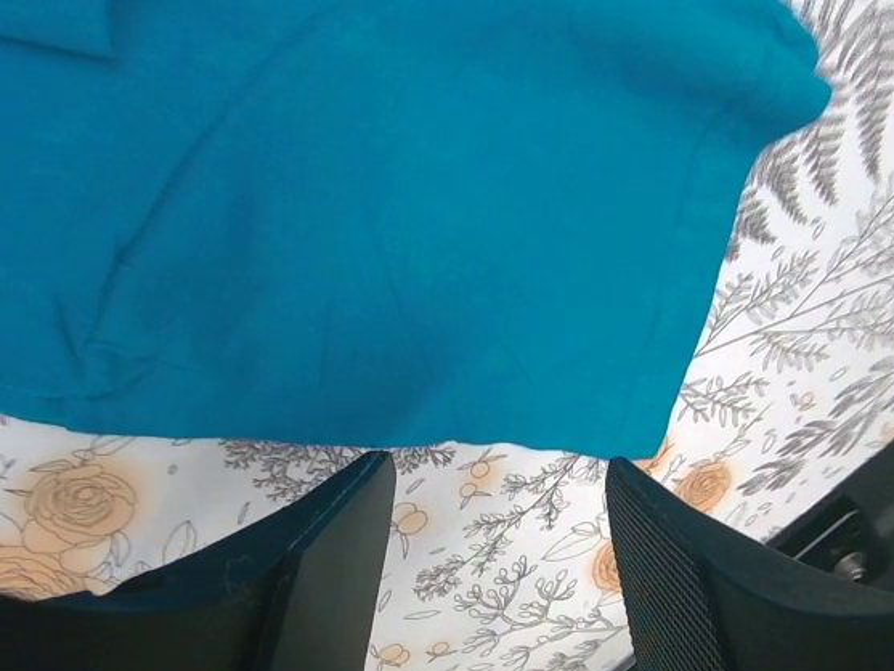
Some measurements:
- the teal-blue cloth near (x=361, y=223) L/R of the gripper: Left.
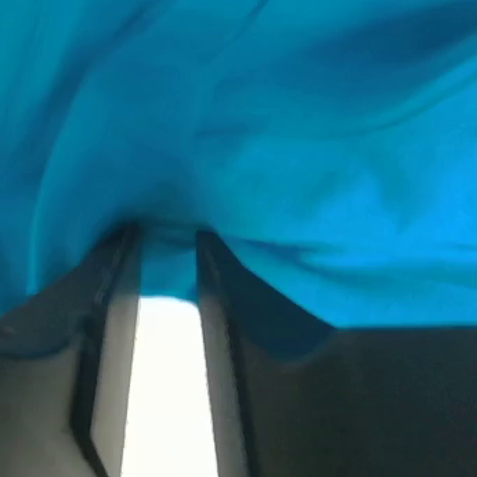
- the teal-blue cloth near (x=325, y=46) L/R of the gripper: Right.
